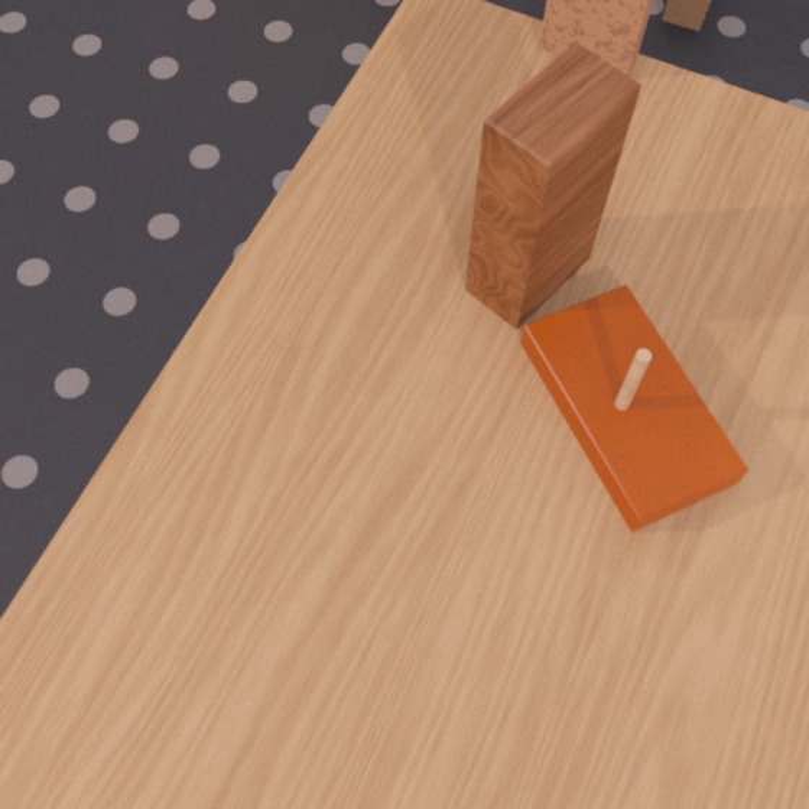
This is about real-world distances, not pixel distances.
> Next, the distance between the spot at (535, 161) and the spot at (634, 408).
about 8.8 centimeters
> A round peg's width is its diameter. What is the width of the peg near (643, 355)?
about 0.4 centimeters
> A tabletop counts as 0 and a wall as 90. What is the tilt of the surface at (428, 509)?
about 0°
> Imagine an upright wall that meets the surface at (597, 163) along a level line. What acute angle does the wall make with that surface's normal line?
about 90°
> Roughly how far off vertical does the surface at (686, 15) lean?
about 0°
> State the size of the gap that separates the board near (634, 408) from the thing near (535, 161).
about 0.4 centimeters
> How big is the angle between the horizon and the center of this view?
about 64°
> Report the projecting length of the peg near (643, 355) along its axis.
about 3.1 centimeters
